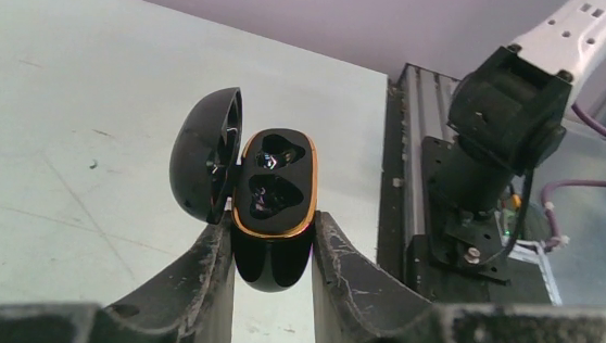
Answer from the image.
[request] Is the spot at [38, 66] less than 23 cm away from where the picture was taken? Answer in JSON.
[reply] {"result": false}
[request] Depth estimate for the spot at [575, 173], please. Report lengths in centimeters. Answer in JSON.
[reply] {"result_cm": 59.3}
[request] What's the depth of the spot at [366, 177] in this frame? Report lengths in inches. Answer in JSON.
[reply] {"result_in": 18.8}
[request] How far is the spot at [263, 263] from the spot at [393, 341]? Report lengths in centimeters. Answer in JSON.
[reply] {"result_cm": 7.7}
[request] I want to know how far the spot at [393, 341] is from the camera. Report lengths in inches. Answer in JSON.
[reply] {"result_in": 1.8}
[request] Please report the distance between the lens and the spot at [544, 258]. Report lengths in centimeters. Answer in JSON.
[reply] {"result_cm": 44.2}
